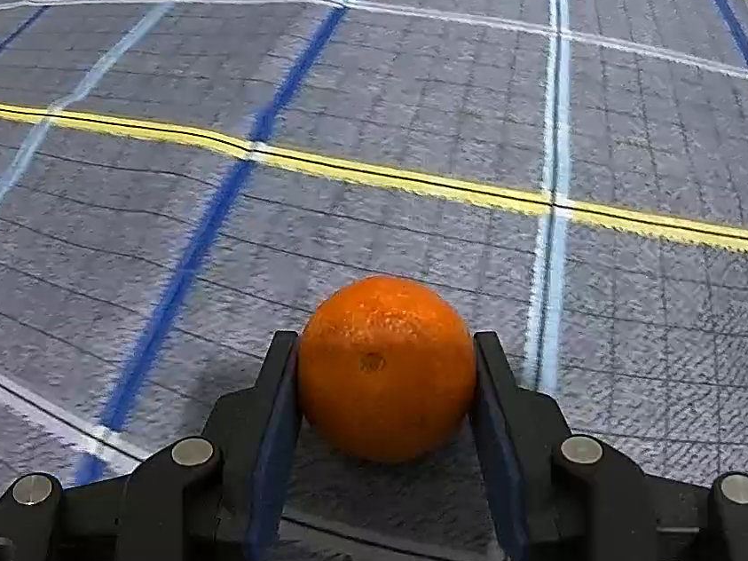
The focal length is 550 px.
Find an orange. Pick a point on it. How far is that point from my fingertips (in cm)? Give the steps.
Where the fingertips would meet: at (386, 357), depth ≈ 12.9 cm
Orange: at (384, 351), depth ≈ 9.8 cm
Ahead = object depth - fingertip depth = 9.8 - 12.9 = -3.1 cm
Right of the fingertips ≈ -0.1 cm
Down from the fingertips ≈ -1.0 cm
Straight-line distance = √(ahead² + right² + down²) = √((-3.1)² + (-0.1)² + (-1.0)²) = 3.3 cm
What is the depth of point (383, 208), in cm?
16.8
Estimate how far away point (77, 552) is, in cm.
6.0
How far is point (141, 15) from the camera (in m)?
0.264
